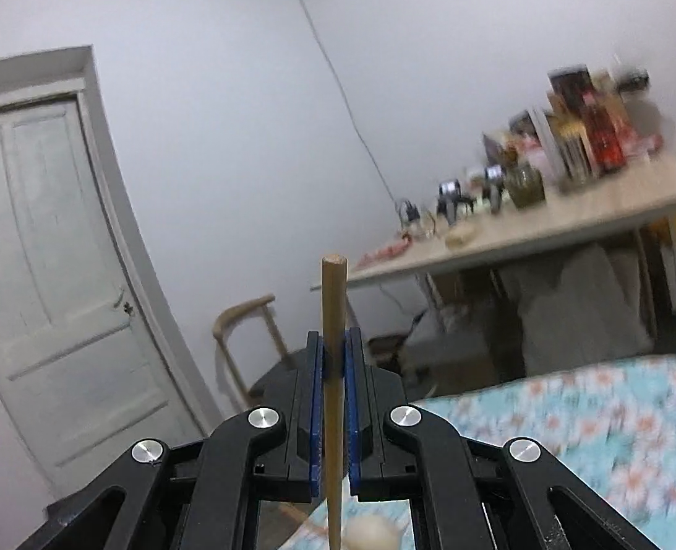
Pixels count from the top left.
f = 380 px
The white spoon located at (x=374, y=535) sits 1.0 feet from the camera.
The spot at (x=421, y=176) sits 7.7 feet from the camera.
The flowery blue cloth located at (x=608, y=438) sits 1.3 feet from the camera.
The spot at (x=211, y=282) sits 5.1 feet from the camera.
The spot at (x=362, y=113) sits 8.0 feet from the camera.
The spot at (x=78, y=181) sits 4.6 feet from the camera.
